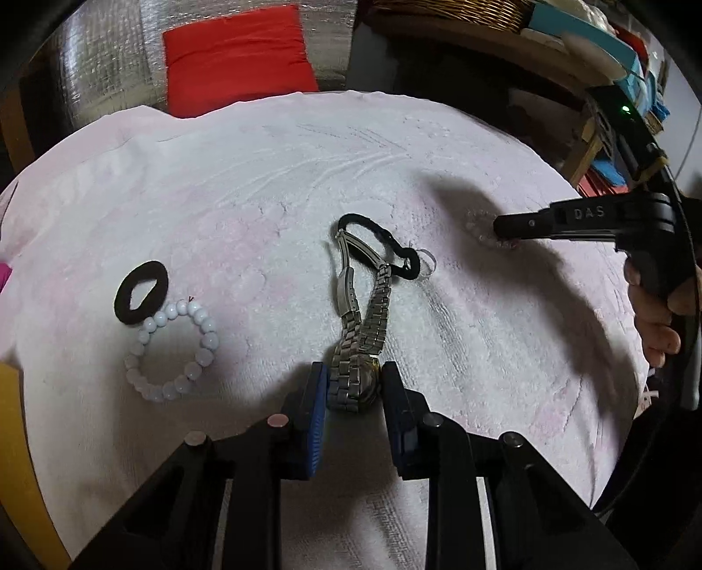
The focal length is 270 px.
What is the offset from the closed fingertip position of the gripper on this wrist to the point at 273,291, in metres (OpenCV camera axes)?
(-0.043, -0.040, 0.018)

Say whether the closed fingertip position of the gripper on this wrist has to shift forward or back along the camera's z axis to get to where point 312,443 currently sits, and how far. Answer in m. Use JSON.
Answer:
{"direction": "back", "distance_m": 0.063}

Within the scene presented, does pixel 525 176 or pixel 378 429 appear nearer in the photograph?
pixel 378 429

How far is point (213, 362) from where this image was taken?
0.407 ft

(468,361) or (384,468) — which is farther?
(468,361)

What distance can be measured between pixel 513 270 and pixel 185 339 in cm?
22.7

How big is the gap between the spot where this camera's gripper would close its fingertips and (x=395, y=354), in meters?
0.025

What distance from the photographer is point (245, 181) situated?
0.206 m

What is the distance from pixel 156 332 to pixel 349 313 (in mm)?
116

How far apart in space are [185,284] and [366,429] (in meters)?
0.134

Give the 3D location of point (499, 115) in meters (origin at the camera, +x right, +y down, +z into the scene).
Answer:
(0.484, -0.604, 0.619)

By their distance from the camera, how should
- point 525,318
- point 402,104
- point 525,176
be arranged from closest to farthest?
point 525,318 < point 525,176 < point 402,104

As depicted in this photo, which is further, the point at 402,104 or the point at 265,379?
the point at 402,104

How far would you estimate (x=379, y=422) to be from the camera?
0.115 metres

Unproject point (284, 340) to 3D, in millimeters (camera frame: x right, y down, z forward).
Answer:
(-34, 20, 134)

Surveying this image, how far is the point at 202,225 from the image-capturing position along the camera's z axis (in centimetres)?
17.3

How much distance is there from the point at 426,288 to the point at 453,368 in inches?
2.03

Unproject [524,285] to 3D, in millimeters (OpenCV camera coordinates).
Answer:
(132, -12, 172)

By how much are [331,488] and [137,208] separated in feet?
0.897

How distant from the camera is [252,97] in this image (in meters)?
0.482

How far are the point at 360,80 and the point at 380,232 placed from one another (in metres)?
0.985

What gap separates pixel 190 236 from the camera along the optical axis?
0.167 meters

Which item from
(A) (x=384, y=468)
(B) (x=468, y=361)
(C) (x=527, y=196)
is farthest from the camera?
(C) (x=527, y=196)

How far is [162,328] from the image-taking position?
0.131 meters

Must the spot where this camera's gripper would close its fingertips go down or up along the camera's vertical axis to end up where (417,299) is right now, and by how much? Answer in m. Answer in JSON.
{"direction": "up", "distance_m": 0.036}

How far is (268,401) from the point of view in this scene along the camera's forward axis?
0.117 meters

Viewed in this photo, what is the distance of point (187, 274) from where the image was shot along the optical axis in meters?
0.150
